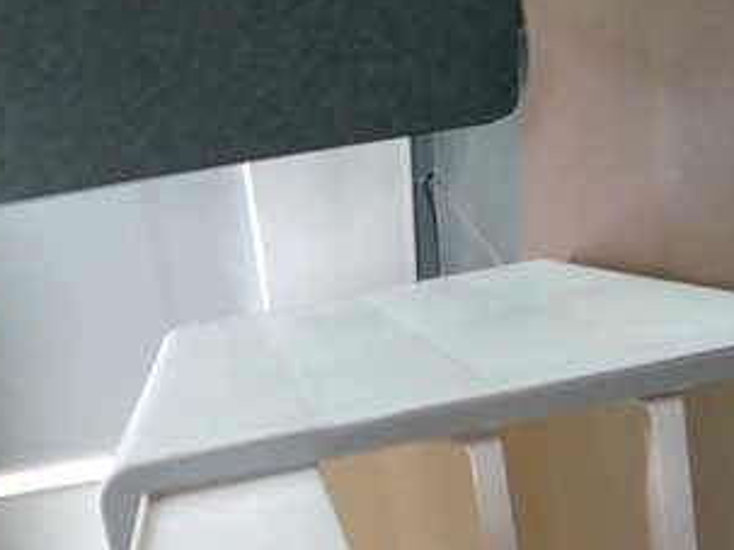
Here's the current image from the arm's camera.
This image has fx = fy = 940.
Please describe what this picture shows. The picture shows a white piece of furniture with a flat top and light tan areas beneath it, standing near a pinkish wall, with a dark grey panel above and pale panels letting in bright light behind it.
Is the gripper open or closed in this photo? This cannot be determined, as no part of the gripper is visible in the photo.
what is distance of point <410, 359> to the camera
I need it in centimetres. Close to 41 centimeters.
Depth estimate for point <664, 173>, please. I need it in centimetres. 53 centimeters.
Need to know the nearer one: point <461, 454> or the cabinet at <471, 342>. That would be point <461, 454>.
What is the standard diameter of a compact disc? A standard compact disc has a diameter of 12 centimetres.
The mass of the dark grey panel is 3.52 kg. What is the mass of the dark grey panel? The mass of the dark grey panel is 3.52 kg.
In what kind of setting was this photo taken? The photo was taken indoors, in the corner of a room beside a wall.
